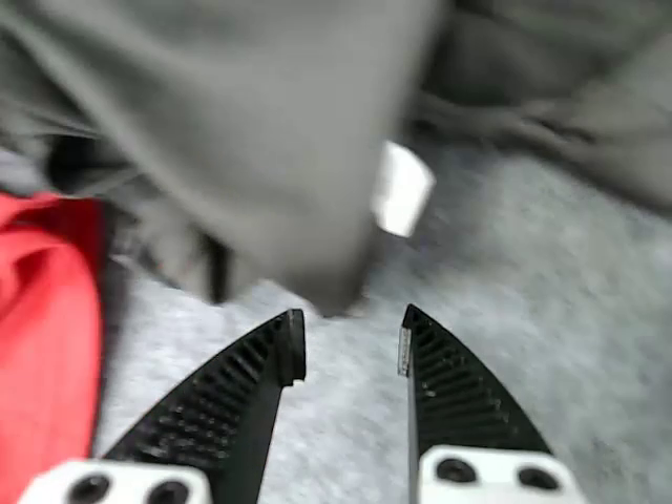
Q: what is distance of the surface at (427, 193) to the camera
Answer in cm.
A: around 15.5cm
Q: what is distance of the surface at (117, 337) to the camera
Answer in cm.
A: around 17.0cm
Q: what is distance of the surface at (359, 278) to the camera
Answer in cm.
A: around 15.7cm
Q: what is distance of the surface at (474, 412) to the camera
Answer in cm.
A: around 8.9cm
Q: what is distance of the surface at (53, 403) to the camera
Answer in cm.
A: around 16.2cm
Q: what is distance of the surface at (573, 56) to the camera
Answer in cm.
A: around 14.7cm
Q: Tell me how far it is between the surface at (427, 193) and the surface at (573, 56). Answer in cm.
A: around 6.0cm
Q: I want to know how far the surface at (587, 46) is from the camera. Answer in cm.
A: around 14.6cm
